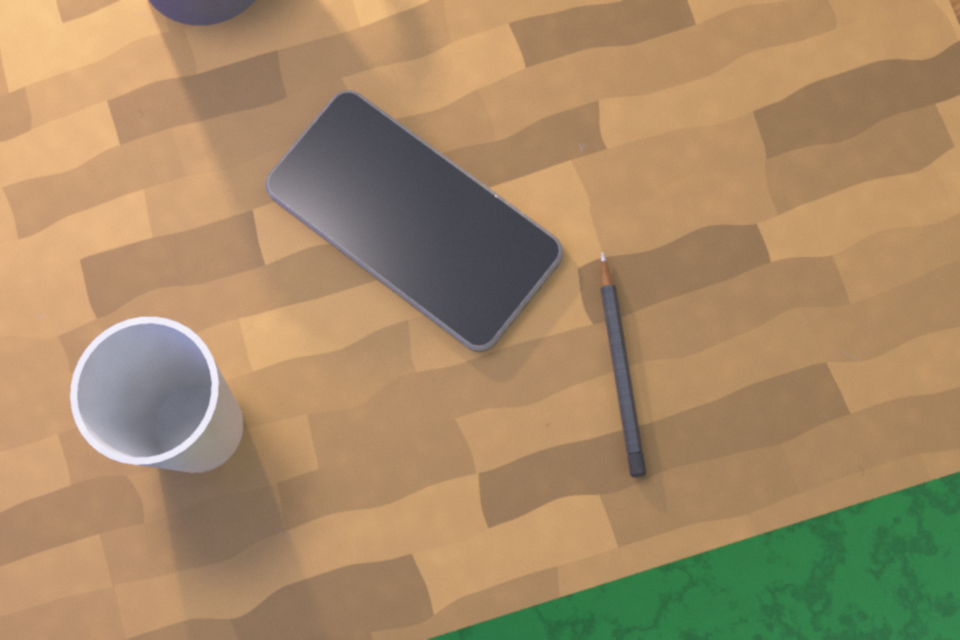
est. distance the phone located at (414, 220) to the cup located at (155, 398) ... 16.1 cm
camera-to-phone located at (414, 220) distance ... 81.1 cm
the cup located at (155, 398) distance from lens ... 79.1 cm
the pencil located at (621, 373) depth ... 78.4 cm
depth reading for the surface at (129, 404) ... 76.7 cm
